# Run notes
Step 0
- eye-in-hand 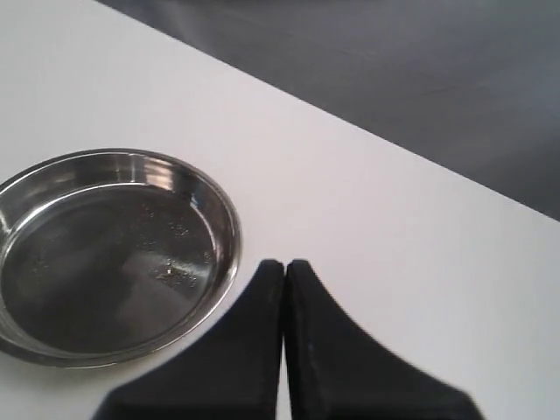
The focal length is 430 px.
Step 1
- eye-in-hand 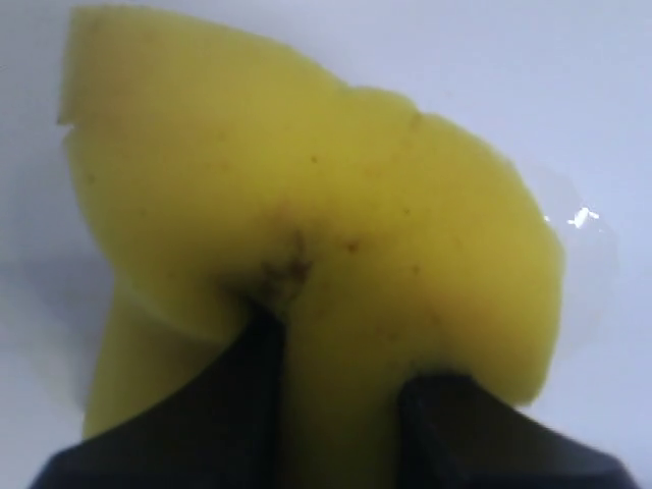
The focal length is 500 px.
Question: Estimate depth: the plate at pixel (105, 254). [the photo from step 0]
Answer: 41.0 cm

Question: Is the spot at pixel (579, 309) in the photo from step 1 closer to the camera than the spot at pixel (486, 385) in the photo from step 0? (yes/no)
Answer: yes

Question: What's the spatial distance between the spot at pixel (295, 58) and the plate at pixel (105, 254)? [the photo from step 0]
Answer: 92.0 cm

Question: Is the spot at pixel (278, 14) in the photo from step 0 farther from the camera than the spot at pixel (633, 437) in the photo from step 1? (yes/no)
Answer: yes

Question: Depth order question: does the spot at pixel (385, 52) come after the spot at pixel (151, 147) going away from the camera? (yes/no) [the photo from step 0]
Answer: yes

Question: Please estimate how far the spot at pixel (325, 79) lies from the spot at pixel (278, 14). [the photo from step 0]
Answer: 20.8 cm

